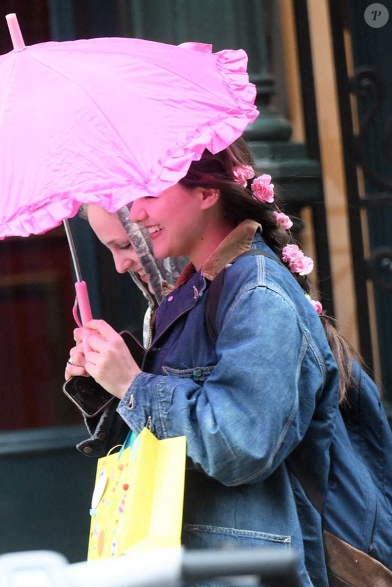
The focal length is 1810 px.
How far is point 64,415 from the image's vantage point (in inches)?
344

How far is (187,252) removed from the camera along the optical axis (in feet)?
14.9

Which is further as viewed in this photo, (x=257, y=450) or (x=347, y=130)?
(x=347, y=130)

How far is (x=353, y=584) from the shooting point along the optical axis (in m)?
4.34

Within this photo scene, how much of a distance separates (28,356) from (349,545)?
15.0 feet

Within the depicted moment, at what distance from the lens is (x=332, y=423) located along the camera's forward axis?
421cm

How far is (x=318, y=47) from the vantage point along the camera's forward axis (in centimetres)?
901

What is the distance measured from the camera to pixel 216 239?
14.8 feet

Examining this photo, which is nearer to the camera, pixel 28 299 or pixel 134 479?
pixel 134 479

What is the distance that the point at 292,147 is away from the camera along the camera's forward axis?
843 centimetres

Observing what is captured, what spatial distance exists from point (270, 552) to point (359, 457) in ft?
8.40

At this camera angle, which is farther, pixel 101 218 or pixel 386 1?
pixel 386 1

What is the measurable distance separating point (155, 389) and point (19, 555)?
77.0 inches

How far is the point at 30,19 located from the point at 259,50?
115 cm

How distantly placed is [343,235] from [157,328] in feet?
14.9

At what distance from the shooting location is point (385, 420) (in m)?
4.60

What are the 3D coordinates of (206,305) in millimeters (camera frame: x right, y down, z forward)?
(25, 29, 4273)

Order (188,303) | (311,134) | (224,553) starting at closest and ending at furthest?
(224,553)
(188,303)
(311,134)

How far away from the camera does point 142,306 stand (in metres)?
8.27

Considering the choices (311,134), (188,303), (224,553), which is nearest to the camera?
(224,553)

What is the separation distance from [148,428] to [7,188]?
24.1 inches

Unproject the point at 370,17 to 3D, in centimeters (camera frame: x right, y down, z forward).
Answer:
(84, -133, 875)

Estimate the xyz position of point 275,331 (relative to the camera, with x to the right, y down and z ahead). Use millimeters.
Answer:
(169, 81, 3854)
